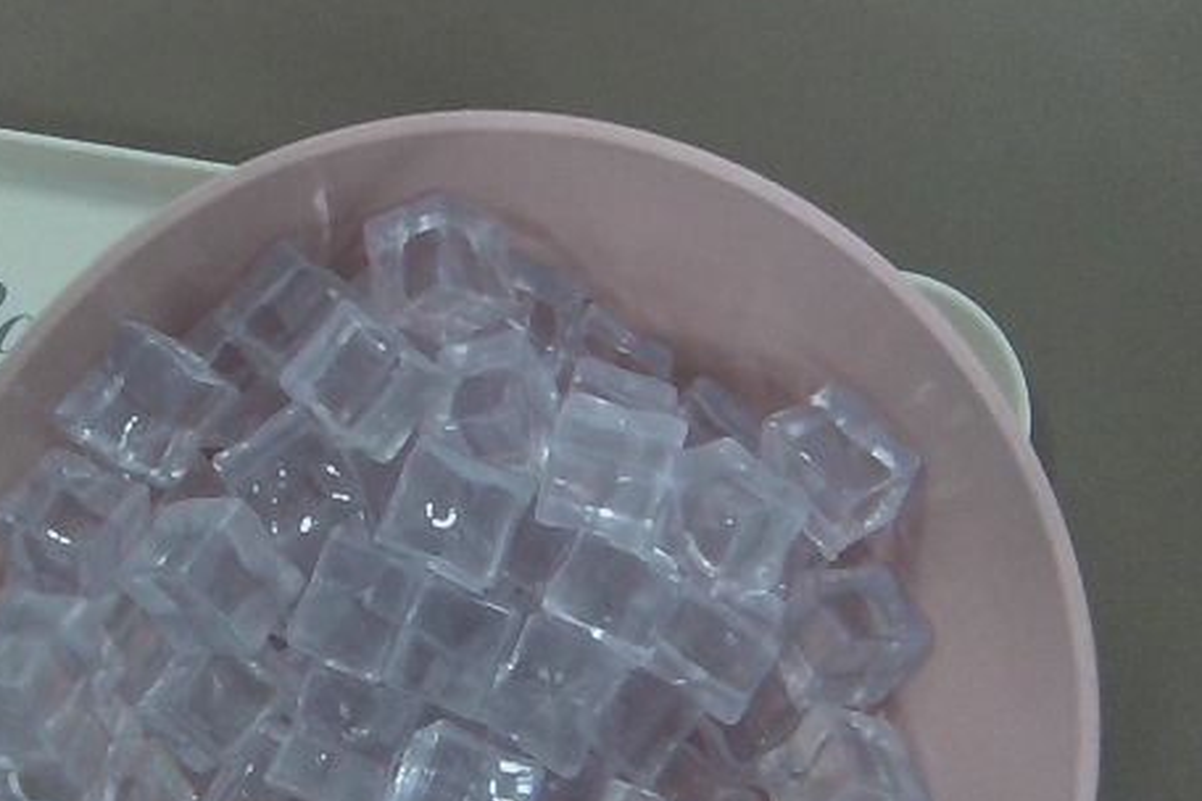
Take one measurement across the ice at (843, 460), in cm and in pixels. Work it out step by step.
Actual span ~ 2.8 cm
Opposite edges: (809, 402), (882, 527)
Apparent span = sqrt((882 - 809)**2 + (527 - 402)**2) = 145 px
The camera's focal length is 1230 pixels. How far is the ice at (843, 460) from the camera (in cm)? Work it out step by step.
Distance = focal length * actual span / apparent span = 1230 * 2.8 / 145 = 23.8 cm
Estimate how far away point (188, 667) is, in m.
0.23
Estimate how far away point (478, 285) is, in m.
0.24
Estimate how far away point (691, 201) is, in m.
0.22
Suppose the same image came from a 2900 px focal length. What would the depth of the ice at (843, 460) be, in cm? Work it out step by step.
Distance = focal length * actual span / apparent span = 2900 * 2.8 / 145 = 56.0 cm
